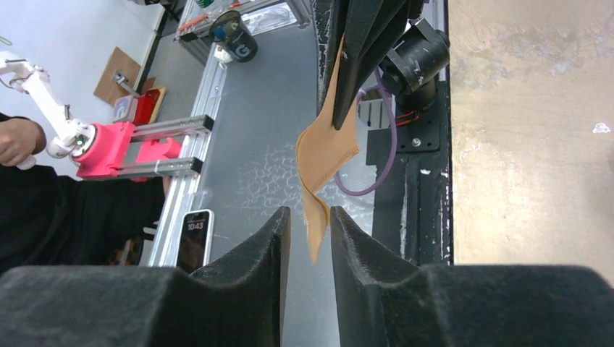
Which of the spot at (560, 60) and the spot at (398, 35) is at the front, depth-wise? The spot at (398, 35)
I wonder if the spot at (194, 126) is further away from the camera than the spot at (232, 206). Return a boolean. True
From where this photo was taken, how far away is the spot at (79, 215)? 856 mm
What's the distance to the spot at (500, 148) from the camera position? 447 mm
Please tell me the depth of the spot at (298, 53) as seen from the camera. 696 mm
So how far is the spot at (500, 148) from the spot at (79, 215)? 1011 mm
